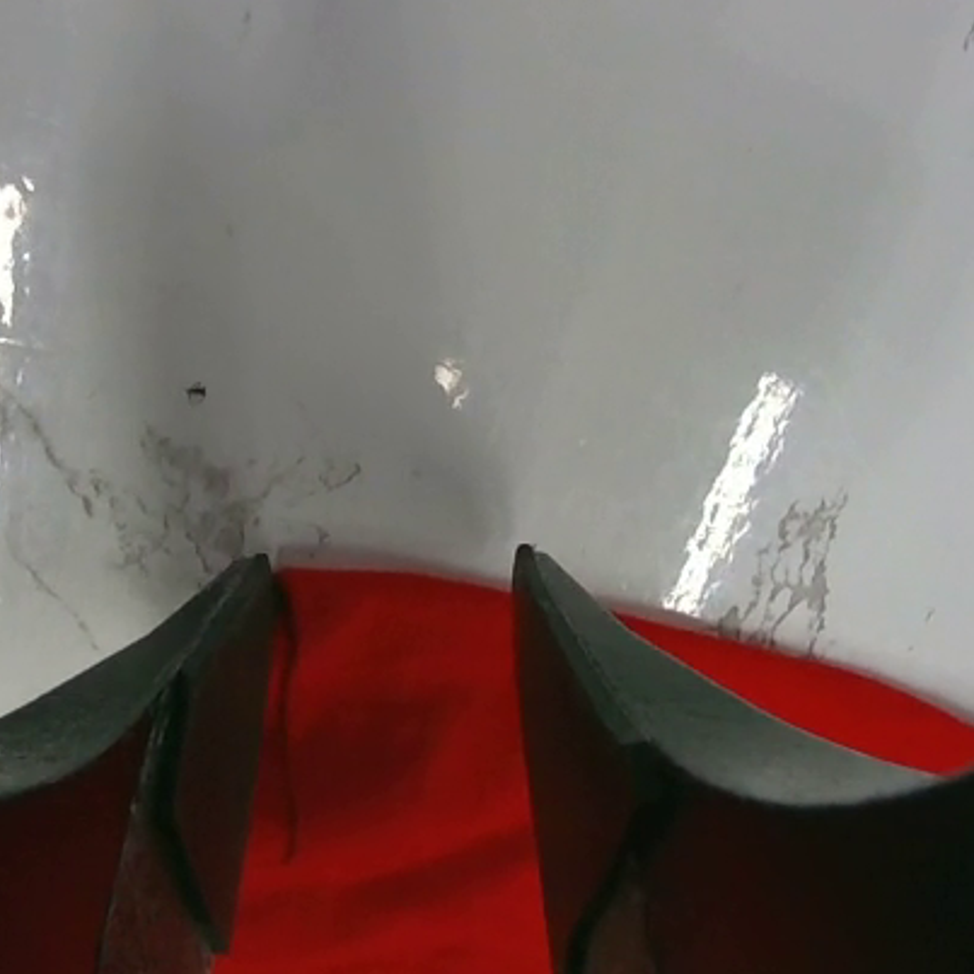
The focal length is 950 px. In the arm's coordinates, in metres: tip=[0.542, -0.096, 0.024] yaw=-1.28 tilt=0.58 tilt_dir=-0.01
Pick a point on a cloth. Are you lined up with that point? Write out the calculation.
Cloth: at (392, 922)
Where the gripper would land: (380, 562)
Error right in the image ≈ 0.002 m
Error up in the image ≈ -0.078 m
Image right, in the arm's axes = (cos(yaw), sin(yaw)) = (cos(-1.28), sin(-1.28)) = (0.287, -0.958)
Image up, in the arm's axes = (-sin(yaw), cos(yaw)) = (0.958, 0.287)
Move = error right × image right + error up × image up = 0.002 × (0.287, -0.958) + (-0.078) × (0.958, 0.287) = (-0.074, -0.024) m
Target = tip + move = (0.542, -0.096) + (-0.074, -0.024) = (0.468, -0.120) m
Length of the move = √((-0.074)² + (-0.024)²) = 0.078 m
Lined up (within 0.02 m)? 0.078 ≥ 0.02, so no
